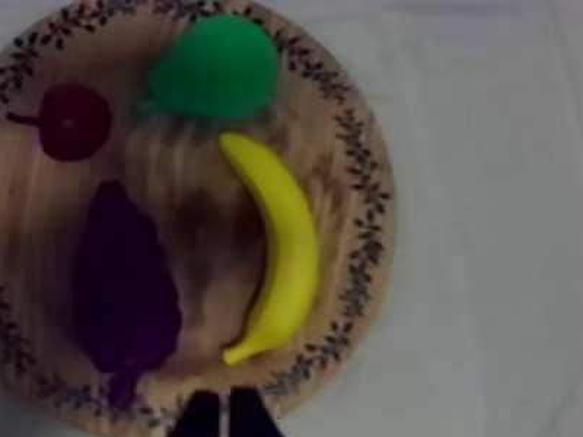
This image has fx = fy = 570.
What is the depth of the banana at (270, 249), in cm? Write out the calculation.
Actual size: about 12.3 cm
Edges: (268, 149), (272, 349)
Apparent size = sqrt((272 - 268)^2 + (349 - 149)^2) = 200 px
Depth = focal length * actual size / apparent size = 570 * 12.3 / 200 = 35.1 cm
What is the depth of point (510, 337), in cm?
42.4
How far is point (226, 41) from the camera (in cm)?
30.5
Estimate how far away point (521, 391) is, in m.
0.432
